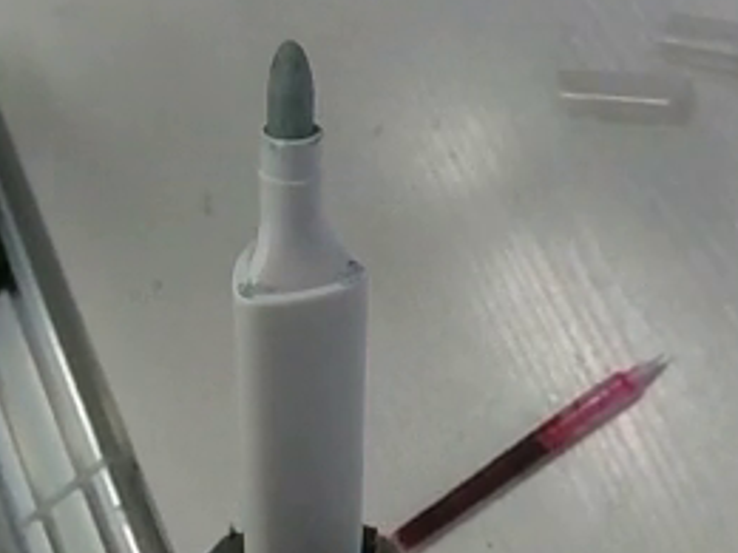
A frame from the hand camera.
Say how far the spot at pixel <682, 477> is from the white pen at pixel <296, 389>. 26.8 centimetres
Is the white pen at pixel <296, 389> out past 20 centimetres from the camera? No
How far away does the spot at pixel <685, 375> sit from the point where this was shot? 35.0 centimetres
